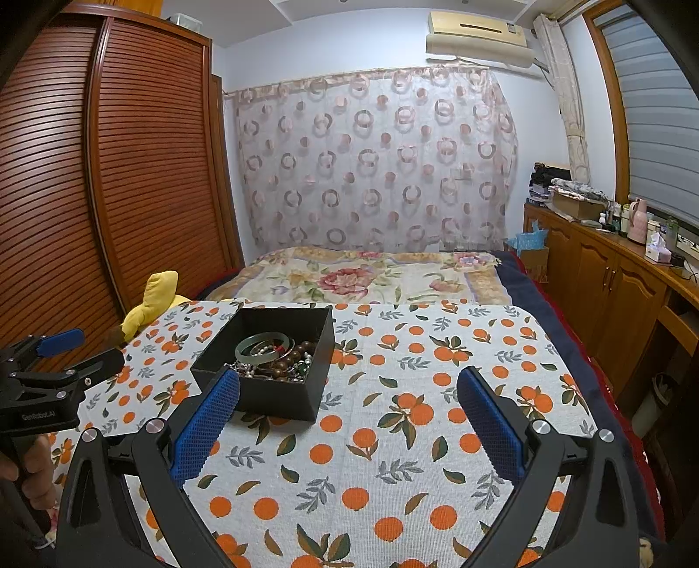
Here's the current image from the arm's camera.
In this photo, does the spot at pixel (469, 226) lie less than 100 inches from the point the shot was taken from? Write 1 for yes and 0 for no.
1
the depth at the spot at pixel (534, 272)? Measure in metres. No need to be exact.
1.51 metres
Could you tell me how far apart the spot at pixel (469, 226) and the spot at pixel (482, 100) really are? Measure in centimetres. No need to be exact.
106 centimetres
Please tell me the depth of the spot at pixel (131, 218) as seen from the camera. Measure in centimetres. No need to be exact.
71 centimetres
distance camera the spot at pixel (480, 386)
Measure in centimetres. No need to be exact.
8 centimetres
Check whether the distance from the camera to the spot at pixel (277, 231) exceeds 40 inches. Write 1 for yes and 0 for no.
1
